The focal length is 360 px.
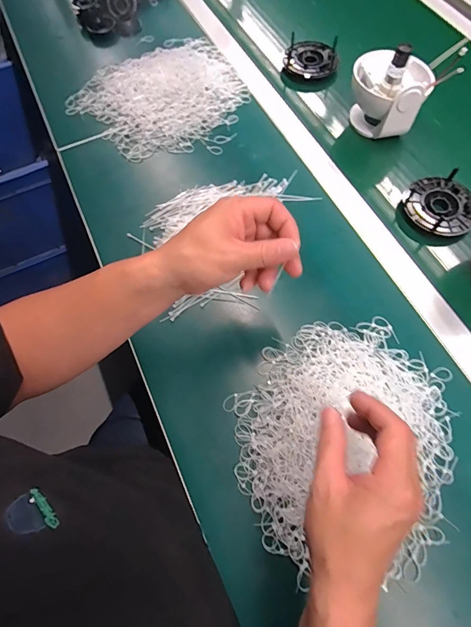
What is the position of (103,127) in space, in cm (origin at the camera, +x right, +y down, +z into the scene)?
(-22.1, -31.3, 60.8)

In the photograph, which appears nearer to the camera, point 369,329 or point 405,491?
point 405,491

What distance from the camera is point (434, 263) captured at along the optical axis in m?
0.573

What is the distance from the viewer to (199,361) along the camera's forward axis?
456 mm

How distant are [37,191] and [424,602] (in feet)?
3.289

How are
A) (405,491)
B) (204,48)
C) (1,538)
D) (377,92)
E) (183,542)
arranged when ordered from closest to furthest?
1. (1,538)
2. (405,491)
3. (183,542)
4. (377,92)
5. (204,48)

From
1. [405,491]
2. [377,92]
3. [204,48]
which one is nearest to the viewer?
[405,491]

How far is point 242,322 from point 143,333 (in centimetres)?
12.6

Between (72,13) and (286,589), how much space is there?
103.0 centimetres

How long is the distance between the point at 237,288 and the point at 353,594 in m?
0.336

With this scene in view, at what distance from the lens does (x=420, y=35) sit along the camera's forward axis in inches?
40.98

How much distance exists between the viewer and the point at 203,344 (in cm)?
46.3

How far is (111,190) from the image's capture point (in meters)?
0.554

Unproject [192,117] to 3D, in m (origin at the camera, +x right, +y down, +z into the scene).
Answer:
(-0.072, -0.327, 0.603)

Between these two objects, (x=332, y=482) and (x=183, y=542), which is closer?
(x=332, y=482)

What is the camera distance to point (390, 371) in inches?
16.21

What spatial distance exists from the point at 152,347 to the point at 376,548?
1.036 ft

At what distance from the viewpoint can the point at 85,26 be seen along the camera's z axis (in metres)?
0.725

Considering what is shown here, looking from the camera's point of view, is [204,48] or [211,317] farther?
[204,48]

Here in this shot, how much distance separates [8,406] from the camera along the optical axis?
35.2 cm

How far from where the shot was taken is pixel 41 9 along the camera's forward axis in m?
0.735

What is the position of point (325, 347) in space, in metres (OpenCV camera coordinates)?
(0.106, 0.040, 0.428)

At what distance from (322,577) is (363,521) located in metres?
0.049
